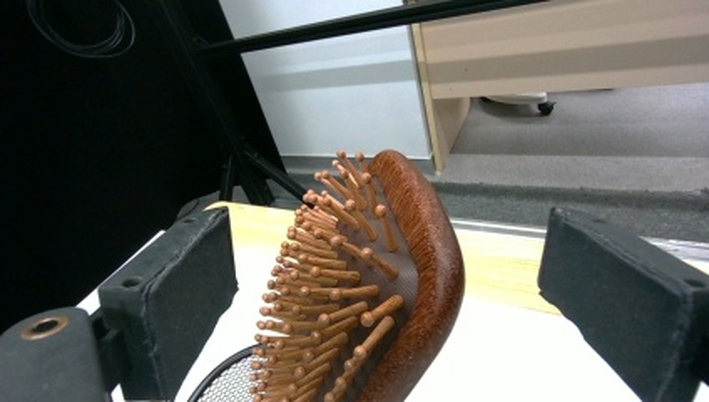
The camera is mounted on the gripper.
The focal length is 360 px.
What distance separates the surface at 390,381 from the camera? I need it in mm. That's 96 mm.
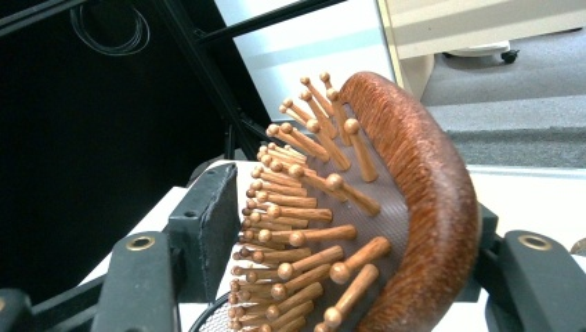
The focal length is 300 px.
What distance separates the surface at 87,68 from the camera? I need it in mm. That's 1148 mm.
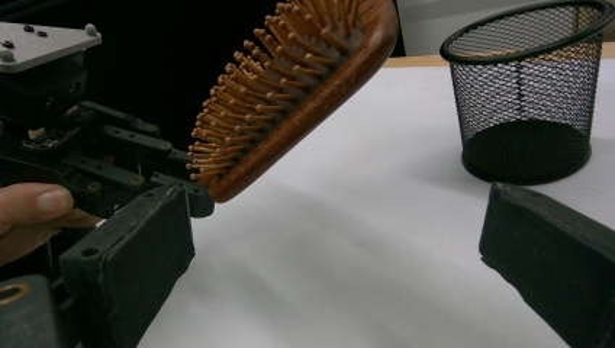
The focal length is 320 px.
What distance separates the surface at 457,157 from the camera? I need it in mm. That's 273 mm.
